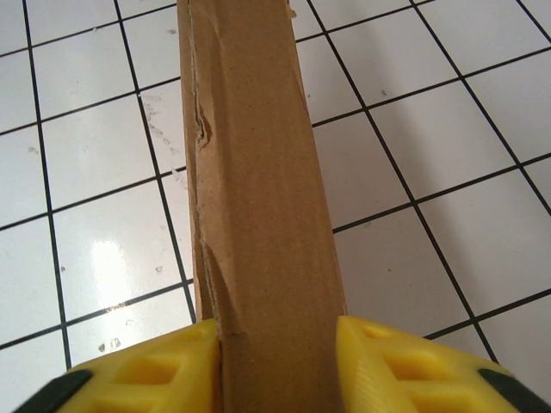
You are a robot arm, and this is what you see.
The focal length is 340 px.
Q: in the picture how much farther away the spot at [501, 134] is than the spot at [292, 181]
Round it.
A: About 20 centimeters further away.
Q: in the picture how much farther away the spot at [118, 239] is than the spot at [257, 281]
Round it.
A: About 20 centimeters further away.
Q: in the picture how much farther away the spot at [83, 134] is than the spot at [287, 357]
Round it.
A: About 24 centimeters further away.
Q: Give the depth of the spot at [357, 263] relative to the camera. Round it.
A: Its depth is about 27 centimeters.
